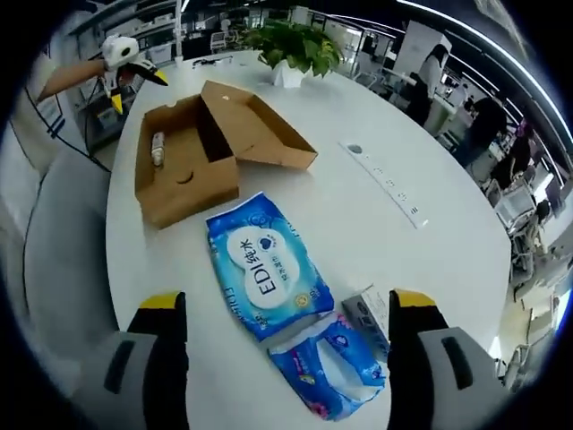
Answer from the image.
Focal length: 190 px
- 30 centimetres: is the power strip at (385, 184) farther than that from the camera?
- Yes.
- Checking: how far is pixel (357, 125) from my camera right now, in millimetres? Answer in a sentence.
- In this image, the depth of pixel (357, 125) is roughly 525 millimetres.
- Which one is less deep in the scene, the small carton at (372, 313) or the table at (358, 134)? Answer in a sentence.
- Looking at the small carton at (372, 313) and the table at (358, 134), the camera sits closer to the small carton.
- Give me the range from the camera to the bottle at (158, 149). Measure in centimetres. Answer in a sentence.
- Looking through the camera, the bottle at (158, 149) is about 32.6 centimetres away.
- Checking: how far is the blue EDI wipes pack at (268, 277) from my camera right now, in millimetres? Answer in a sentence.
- Along the camera's viewing axis, the blue EDI wipes pack at (268, 277) is 212 millimetres out.
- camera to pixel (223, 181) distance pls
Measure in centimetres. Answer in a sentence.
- Seen from the camera, pixel (223, 181) lies at a depth of 26.5 centimetres.
